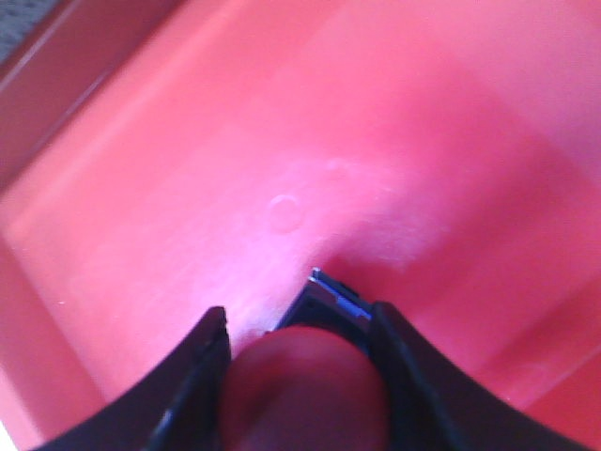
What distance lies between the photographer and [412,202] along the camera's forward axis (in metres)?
0.17

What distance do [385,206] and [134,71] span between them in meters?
0.13

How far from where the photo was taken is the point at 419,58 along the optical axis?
0.572 ft

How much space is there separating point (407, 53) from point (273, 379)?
0.439ft

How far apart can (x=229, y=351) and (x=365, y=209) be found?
0.09m

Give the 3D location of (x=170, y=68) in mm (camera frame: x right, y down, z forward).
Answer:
(-58, -64, 201)

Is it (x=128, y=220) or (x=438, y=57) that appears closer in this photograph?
(x=438, y=57)

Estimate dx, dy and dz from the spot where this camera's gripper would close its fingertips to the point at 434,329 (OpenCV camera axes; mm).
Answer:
(46, 9, 49)

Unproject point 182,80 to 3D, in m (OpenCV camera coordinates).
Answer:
(-0.052, -0.058, 0.200)

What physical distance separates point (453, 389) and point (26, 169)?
21.6 centimetres

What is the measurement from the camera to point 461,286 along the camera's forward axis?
0.17 meters

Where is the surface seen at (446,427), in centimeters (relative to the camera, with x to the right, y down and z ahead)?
(2.0, 3.0, 6.6)

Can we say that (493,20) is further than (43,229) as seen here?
No

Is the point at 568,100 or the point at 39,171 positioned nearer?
the point at 568,100

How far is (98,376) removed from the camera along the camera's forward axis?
199mm

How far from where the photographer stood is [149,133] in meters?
0.20

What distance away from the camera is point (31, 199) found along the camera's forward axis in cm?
21.7

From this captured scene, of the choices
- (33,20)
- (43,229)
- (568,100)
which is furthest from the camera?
(43,229)

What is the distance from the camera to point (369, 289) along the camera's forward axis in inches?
6.81

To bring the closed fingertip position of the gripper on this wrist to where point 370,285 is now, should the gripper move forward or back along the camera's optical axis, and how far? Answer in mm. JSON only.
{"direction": "forward", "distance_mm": 56}

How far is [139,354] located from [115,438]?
0.14 meters

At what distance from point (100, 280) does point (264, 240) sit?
3.09 inches

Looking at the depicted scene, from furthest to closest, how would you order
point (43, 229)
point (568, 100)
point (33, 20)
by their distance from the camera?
1. point (43, 229)
2. point (33, 20)
3. point (568, 100)

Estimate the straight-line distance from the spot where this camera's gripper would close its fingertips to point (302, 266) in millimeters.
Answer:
63

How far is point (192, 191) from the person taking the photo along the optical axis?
19.4cm

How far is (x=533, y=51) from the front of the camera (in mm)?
164

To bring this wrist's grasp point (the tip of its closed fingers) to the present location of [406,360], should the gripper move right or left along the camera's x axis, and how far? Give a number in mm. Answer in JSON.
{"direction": "right", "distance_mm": 18}
